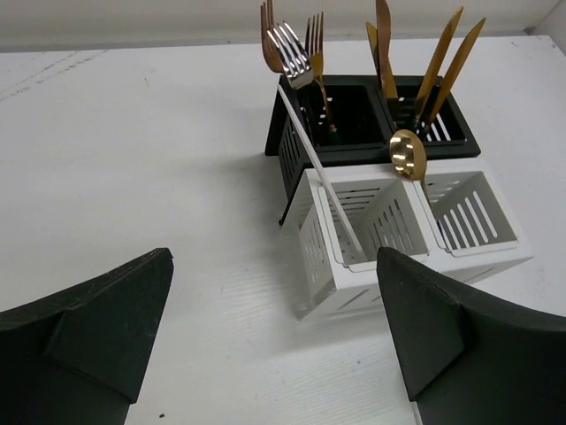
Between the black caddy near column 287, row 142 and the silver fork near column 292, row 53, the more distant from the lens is the black caddy.
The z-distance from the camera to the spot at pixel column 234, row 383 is 330 mm.
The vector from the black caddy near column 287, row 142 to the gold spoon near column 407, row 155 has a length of 129 mm.
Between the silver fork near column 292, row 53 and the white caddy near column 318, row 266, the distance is 196 mm.
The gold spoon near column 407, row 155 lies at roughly 304 mm from the camera.
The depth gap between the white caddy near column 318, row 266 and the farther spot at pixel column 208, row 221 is 74 mm.
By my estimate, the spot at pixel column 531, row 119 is 584 mm from the camera.
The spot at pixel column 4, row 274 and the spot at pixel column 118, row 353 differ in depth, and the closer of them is the spot at pixel column 118, row 353.
